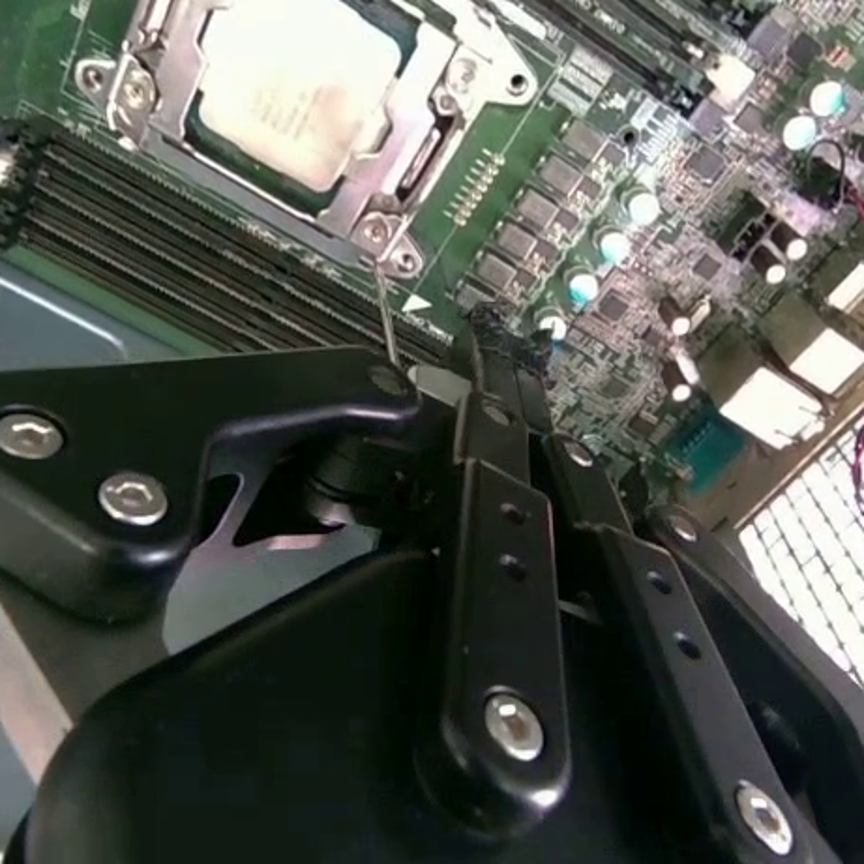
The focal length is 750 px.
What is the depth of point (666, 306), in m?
0.21
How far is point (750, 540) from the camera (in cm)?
20.5
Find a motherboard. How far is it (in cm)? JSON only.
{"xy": [626, 171], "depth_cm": 19.7}
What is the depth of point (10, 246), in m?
0.21
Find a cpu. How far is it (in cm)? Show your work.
Position in the image: (295, 66)
Endpoints: (212, 21), (378, 138)
Size in pixels = √((378 - 212)² + (138 - 21)²) = 203 px
Physical size ≈ 4.7 cm
Distance = focal length · physical size / size in pixels = 750 · 4.7 / 203 = 17.4 cm
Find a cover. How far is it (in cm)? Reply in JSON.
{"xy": [402, 171], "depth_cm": 19.4}
